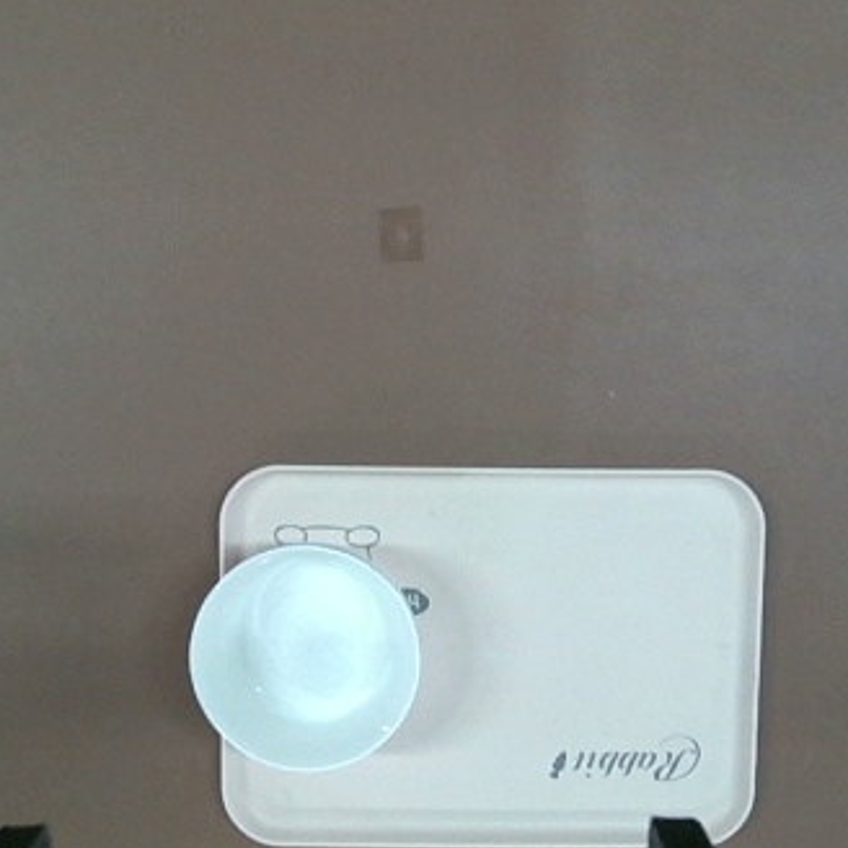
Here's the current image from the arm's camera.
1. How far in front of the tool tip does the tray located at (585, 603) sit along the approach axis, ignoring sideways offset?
around 40.5 cm
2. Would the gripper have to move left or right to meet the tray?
right
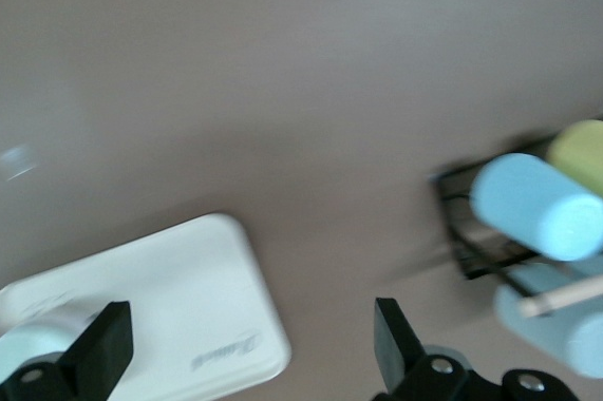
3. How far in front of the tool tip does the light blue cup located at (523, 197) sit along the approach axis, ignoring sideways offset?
around 17.8 cm
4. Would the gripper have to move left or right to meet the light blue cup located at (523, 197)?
right
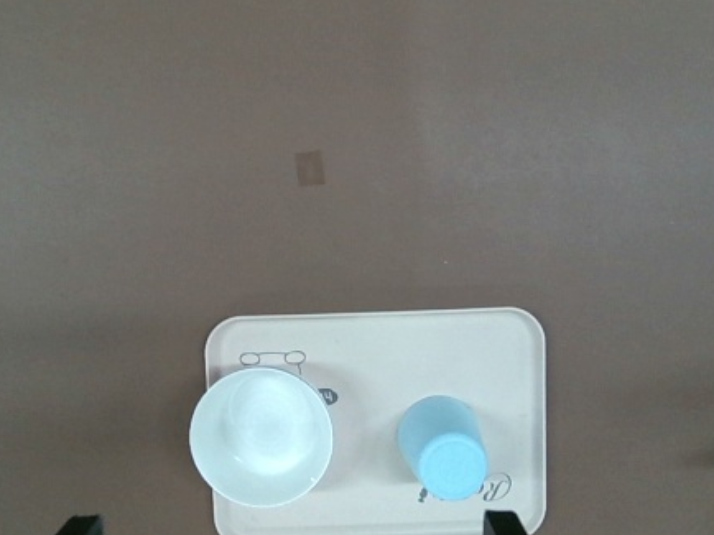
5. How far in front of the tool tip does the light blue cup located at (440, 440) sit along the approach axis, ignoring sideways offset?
around 33.6 cm
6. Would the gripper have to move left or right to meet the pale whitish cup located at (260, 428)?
left
